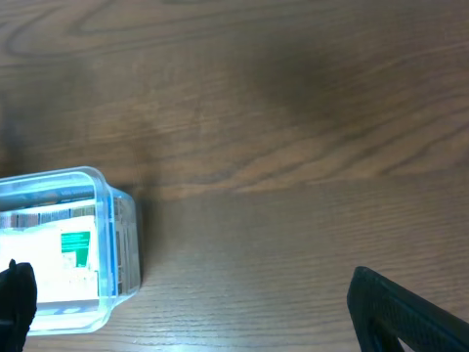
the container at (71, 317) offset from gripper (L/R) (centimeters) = 11 left
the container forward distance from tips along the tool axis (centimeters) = 13
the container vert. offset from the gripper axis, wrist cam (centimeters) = 16 down
